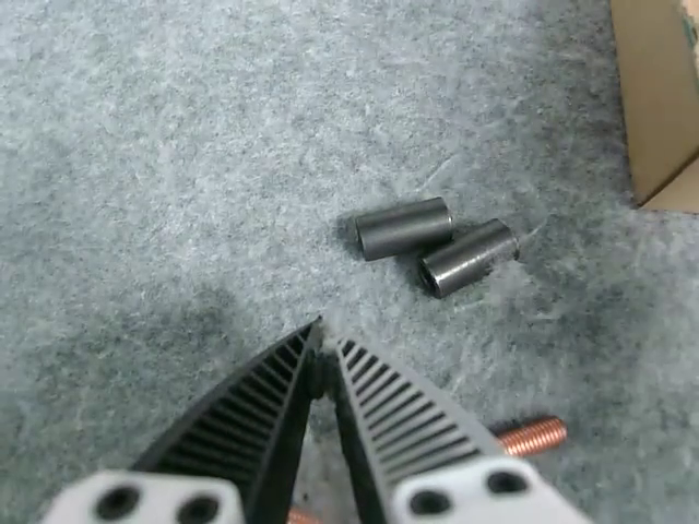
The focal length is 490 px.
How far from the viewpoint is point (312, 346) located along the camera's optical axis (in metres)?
0.12

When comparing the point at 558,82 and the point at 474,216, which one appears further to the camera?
the point at 558,82

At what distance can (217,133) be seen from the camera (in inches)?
8.53

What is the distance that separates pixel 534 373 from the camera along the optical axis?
6.77 inches

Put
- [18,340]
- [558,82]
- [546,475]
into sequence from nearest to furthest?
[546,475]
[18,340]
[558,82]

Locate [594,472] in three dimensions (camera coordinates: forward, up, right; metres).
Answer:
(0.160, -0.068, 0.079)

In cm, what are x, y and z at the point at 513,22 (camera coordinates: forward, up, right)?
(23.2, 11.2, 7.7)

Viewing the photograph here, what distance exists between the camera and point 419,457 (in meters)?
0.08

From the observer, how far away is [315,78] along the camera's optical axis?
226mm

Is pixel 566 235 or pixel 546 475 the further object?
pixel 566 235

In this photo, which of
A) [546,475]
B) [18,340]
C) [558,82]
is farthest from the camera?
[558,82]

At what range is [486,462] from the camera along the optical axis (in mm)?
80

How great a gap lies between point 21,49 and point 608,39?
0.28 metres

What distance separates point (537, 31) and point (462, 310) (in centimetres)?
14.1

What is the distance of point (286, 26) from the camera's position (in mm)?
238

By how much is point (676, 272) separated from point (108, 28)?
0.27m

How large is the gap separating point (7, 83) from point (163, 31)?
0.08 meters

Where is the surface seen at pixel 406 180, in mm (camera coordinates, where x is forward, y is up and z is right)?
(203, 33, 24)

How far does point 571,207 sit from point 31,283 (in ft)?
0.71

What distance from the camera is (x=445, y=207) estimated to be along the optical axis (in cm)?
18.2

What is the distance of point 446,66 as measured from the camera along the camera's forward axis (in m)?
0.22

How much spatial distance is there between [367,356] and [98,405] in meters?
0.12

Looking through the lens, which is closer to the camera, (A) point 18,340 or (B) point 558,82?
(A) point 18,340
